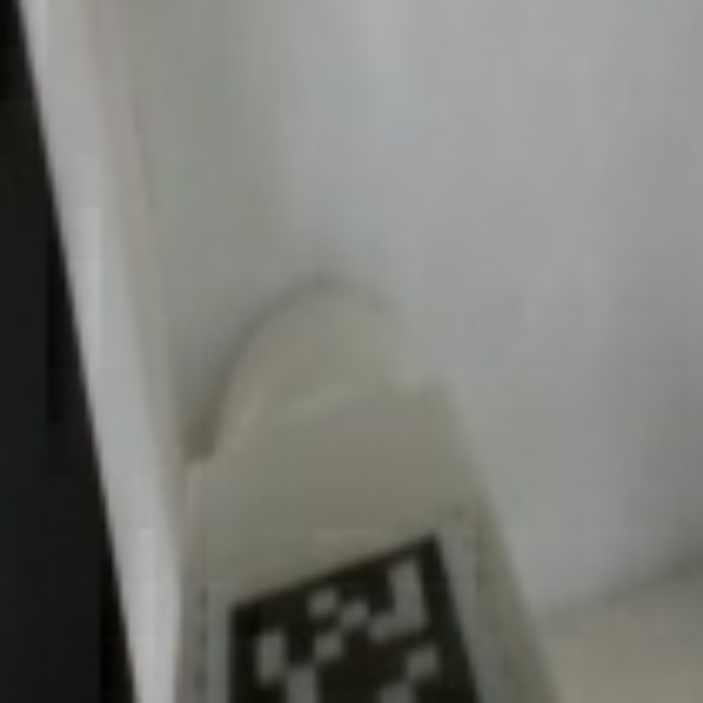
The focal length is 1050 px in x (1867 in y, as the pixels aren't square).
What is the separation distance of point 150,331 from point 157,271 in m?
0.013

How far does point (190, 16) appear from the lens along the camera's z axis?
5.42 inches

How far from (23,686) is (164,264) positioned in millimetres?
43

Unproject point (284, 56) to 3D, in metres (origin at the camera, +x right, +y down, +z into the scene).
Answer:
(-0.009, -0.022, 0.140)

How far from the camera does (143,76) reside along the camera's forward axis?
13.8cm

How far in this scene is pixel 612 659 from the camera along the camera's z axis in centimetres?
14.6

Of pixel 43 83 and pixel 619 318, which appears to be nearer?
pixel 43 83

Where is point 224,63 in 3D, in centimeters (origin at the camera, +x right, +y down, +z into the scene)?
(-1.7, -2.1, 13.9)

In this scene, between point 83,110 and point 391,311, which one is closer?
point 83,110

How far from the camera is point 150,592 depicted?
122mm

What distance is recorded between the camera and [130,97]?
0.138 metres

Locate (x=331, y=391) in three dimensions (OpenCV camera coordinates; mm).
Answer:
(-2, 3, 128)

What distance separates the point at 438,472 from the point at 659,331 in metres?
0.055

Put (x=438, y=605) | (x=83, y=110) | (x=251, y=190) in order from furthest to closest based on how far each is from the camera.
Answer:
(x=251, y=190)
(x=83, y=110)
(x=438, y=605)

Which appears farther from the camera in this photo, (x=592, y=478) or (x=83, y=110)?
(x=592, y=478)

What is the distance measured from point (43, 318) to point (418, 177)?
53mm

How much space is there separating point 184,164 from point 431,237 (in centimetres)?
3.4

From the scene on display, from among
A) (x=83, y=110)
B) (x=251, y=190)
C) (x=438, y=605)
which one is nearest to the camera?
(x=438, y=605)

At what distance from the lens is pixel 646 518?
0.154 m

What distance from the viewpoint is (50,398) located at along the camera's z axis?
0.148m

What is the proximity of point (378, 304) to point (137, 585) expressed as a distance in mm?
42

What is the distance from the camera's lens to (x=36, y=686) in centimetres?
15.5

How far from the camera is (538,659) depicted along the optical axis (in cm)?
8.5
